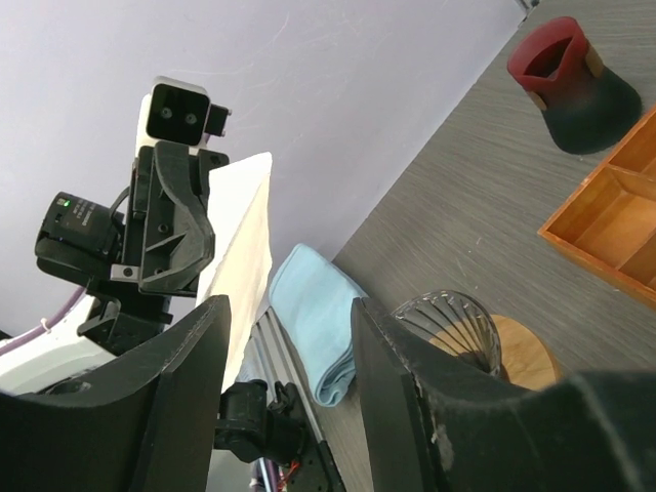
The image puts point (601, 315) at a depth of 42.6 cm.
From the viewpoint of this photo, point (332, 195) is 83.3 cm away.
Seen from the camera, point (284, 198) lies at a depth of 80.4 cm.
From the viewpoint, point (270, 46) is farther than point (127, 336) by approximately 30.6 cm.
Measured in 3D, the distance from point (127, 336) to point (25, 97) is 44.9 cm.
